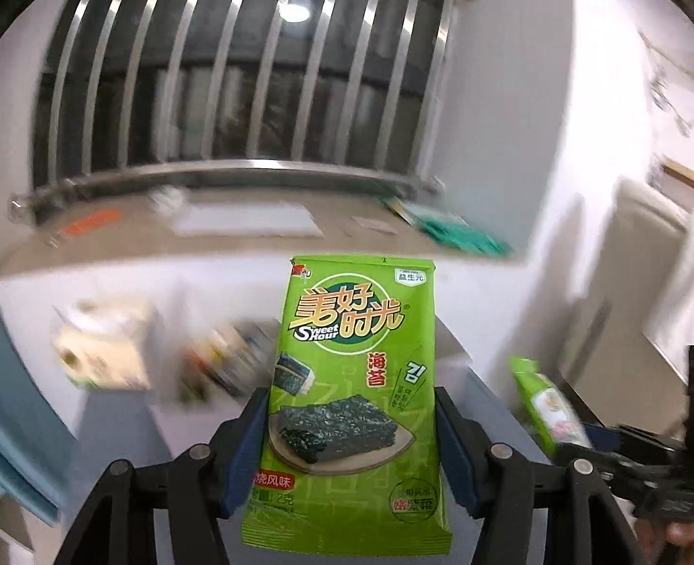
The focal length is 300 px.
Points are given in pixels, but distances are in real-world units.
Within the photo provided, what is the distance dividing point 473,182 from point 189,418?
0.915 meters

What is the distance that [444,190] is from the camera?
953 millimetres

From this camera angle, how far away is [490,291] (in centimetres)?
65.1

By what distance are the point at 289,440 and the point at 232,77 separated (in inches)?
35.50

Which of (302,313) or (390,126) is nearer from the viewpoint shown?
(302,313)

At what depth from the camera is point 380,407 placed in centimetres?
9.7

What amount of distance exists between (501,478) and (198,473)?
78 mm

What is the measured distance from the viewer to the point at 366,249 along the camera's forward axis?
516 millimetres

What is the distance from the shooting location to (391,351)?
0.108 metres

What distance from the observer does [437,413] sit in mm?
94

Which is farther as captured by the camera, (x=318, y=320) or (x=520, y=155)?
(x=520, y=155)

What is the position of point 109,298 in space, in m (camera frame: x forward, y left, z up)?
(0.345, 0.358, -0.012)

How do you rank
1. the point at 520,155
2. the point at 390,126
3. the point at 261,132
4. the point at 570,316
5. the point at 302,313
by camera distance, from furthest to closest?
1. the point at 570,316
2. the point at 390,126
3. the point at 261,132
4. the point at 520,155
5. the point at 302,313

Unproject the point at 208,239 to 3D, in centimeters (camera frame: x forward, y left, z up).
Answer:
(44.8, 22.5, 7.5)

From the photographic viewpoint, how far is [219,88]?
1.986 feet

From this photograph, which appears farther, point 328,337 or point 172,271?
point 172,271

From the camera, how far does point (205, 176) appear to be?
811mm

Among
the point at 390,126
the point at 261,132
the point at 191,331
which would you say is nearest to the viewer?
the point at 191,331

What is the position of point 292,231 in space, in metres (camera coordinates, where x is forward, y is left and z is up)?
(0.524, 0.097, 0.093)

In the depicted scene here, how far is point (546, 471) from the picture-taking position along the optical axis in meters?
0.059

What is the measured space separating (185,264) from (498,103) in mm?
893

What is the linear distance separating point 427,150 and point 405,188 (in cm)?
17.7

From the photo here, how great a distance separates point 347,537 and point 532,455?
1.190ft
